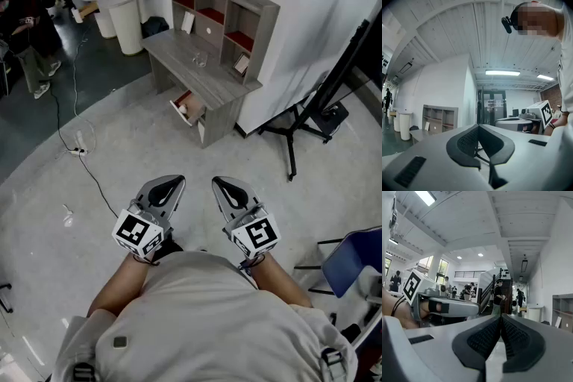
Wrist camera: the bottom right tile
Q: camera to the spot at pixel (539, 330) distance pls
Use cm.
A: 5
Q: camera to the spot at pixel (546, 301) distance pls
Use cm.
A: 152
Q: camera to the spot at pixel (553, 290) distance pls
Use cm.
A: 114
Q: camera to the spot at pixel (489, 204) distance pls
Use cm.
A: 91
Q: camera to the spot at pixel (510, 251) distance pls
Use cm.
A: 246
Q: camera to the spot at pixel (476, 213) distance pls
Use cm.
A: 131
